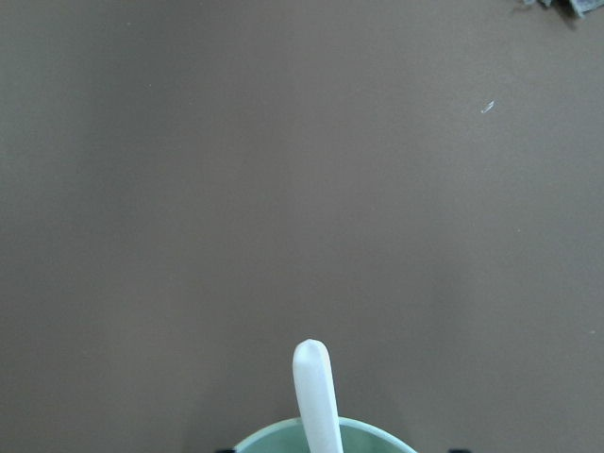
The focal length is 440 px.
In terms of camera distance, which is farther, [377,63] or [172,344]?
[377,63]

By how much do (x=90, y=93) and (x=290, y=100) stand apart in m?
0.156

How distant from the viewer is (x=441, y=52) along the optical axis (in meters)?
0.292

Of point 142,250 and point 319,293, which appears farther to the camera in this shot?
point 142,250

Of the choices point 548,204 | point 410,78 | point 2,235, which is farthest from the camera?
point 2,235

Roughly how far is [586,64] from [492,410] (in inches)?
8.65

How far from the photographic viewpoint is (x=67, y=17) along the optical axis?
0.351 meters

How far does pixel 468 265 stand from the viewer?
0.260 m

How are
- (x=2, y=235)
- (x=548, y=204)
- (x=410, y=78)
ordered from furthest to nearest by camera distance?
(x=2, y=235) → (x=410, y=78) → (x=548, y=204)

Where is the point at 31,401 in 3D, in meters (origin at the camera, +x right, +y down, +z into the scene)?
(-0.178, 0.116, 0.285)

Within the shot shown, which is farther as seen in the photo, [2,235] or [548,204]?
[2,235]

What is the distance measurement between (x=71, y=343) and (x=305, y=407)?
0.531ft

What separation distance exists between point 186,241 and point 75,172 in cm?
10.3

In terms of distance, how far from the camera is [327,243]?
276mm

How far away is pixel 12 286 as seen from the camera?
0.305 m

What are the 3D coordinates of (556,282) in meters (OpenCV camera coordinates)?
(0.145, 0.033, 0.250)

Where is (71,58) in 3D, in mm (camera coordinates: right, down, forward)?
(-182, -131, 341)

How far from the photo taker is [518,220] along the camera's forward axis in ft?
0.856

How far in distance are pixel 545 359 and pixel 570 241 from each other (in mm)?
70

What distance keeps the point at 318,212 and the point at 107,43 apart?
8.56 inches

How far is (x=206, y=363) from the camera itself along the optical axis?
0.272 meters

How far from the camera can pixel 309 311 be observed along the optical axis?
0.882 feet

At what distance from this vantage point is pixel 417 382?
0.821ft
